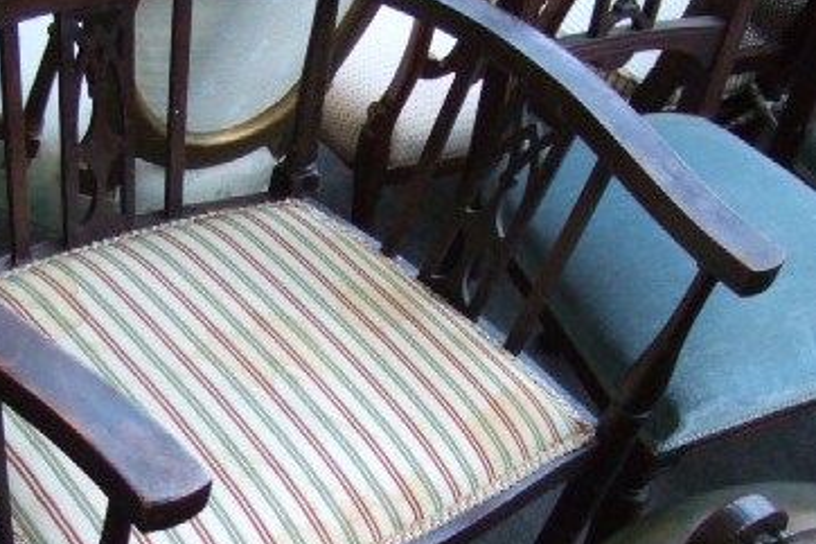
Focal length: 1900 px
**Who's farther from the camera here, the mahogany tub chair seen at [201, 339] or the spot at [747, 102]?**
the spot at [747, 102]

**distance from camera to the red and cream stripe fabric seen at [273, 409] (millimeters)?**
approximately 1560 mm

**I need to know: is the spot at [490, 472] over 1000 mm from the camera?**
yes

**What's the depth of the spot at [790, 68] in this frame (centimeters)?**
approximately 213.7 cm

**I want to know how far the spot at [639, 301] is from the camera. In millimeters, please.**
approximately 1785 mm

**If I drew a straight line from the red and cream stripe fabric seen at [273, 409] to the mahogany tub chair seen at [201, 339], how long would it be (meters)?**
approximately 0.098 m

